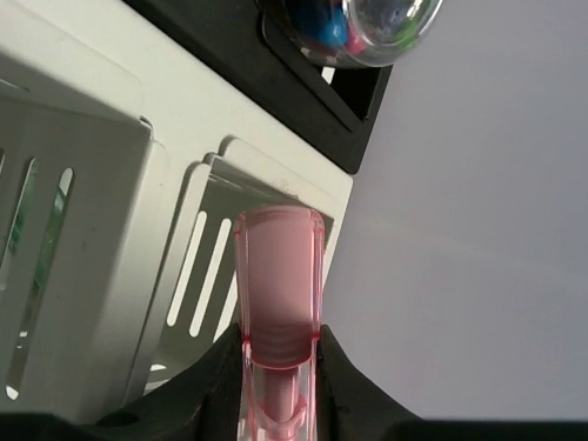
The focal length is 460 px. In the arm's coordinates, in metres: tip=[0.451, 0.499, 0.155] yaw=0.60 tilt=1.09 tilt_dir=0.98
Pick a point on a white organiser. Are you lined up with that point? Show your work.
White organiser: at (88, 149)
Spot straight below the gripper: (273, 330)
Error right in the image ≈ -0.041 m
Error up in the image ≈ 0.067 m
Image right, in the arm's axes = (cos(yaw), sin(yaw)) = (cos(0.60), sin(0.60)) = (0.825, 0.565)
Image up, in the arm's axes = (-sin(yaw), cos(yaw)) = (-0.565, 0.825)
Move = error right × image right + error up × image up = -0.041 × (0.825, 0.565) + 0.067 × (-0.565, 0.825) = (-0.072, 0.032) m
New position = tip + move = (0.451, 0.499) + (-0.072, 0.032) = (0.379, 0.531) m
Length of the move = √((-0.072)² + 0.032²) = 0.079 m
Lined up (within 0.02 m)? 0.079 ≥ 0.02, so no
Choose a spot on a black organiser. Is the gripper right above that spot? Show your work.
Black organiser: at (221, 27)
Spot straight below the gripper: (273, 330)
Error right in the image ≈ -0.014 m
Error up in the image ≈ 0.087 m
Image right, in the arm's axes = (cos(yaw), sin(yaw)) = (cos(0.60), sin(0.60)) = (0.825, 0.565)
Image up, in the arm's axes = (-sin(yaw), cos(yaw)) = (-0.565, 0.825)
Move = error right × image right + error up × image up = -0.014 × (0.825, 0.565) + 0.087 × (-0.565, 0.825) = (-0.061, 0.064) m
New position = tip + move = (0.451, 0.499) + (-0.061, 0.064) = (0.390, 0.563) m
Length of the move = √((-0.061)² + 0.064²) = 0.088 m
Lined up (within 0.02 m)? 0.088 ≥ 0.02, so no
